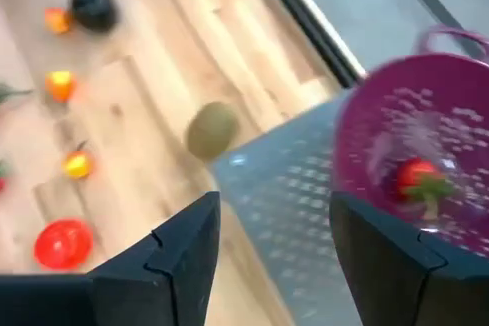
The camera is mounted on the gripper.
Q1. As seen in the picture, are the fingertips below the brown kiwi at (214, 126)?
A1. Yes.

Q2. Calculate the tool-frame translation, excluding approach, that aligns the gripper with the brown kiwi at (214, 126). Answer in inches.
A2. You'd move 2.1 in left and 1.8 in down.

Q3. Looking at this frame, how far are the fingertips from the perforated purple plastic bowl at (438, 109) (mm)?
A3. Distance is 194 mm.

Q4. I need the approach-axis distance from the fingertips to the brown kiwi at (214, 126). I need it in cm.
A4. Roughly 25.9 cm.

